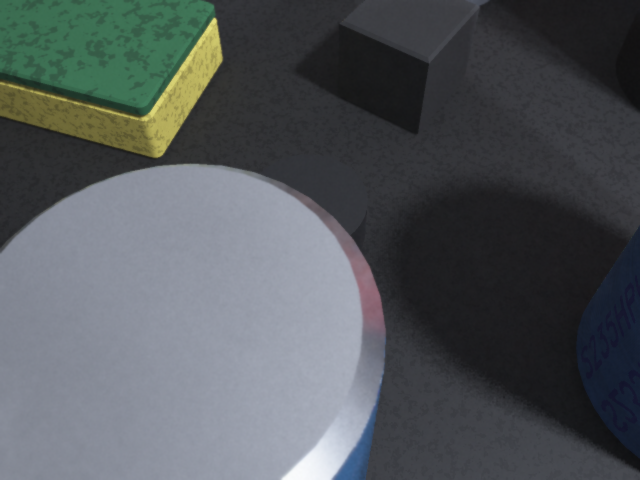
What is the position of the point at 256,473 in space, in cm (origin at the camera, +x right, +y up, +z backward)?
(-0.9, -3.4, -9.7)

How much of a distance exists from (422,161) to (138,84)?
0.115 m

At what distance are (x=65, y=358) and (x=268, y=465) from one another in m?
0.037

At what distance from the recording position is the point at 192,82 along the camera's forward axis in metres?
0.283

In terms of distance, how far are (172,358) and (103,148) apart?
0.193m

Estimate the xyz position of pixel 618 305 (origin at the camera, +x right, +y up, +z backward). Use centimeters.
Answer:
(8.3, -1.8, -18.8)

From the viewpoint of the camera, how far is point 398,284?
0.242 metres

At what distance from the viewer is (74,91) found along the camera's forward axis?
257 mm

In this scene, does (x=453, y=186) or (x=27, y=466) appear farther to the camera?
(x=453, y=186)

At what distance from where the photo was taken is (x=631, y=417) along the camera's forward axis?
193 millimetres

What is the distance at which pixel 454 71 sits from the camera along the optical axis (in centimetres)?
28.2

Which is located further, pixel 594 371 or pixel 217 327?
pixel 594 371

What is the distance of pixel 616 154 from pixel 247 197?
7.99 inches

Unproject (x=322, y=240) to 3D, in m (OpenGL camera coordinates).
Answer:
(0.000, 0.000, -0.120)

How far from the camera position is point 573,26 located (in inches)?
12.64

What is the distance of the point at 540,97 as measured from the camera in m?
0.295

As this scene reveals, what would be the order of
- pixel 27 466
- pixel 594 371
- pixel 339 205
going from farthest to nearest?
1. pixel 339 205
2. pixel 594 371
3. pixel 27 466

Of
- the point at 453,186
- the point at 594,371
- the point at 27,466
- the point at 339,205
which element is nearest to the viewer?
the point at 27,466

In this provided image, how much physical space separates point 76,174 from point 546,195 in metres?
0.186

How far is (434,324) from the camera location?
0.233 m

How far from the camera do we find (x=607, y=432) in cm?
21.1
